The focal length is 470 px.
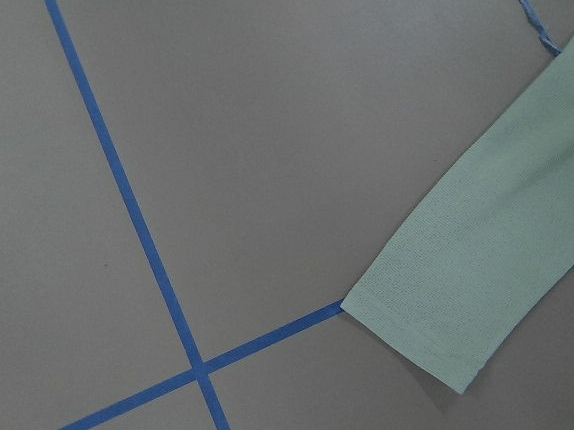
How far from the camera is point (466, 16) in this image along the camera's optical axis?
1.419 feet

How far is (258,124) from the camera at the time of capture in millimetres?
415

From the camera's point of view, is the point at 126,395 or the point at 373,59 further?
the point at 373,59

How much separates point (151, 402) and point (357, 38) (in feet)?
1.194

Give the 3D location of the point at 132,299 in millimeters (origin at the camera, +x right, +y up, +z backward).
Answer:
(-130, -71, -390)

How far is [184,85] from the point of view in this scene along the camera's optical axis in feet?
1.381

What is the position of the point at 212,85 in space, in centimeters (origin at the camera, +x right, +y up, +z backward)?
(-6.7, 11.7, -42.1)

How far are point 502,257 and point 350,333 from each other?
144 millimetres

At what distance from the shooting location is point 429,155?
1.349ft

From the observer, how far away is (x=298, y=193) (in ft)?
1.329

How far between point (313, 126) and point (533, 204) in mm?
201

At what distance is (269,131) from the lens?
41.4cm

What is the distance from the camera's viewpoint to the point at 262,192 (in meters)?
0.405

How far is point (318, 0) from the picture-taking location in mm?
435

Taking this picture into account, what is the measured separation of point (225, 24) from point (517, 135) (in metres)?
0.280

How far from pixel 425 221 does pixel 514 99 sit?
0.457 ft

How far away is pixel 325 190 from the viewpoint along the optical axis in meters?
0.406

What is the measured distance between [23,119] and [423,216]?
365mm

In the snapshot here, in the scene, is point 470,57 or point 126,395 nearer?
point 126,395

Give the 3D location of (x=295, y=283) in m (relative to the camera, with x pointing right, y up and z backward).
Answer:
(0.007, -0.058, -0.393)

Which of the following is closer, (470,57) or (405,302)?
(405,302)
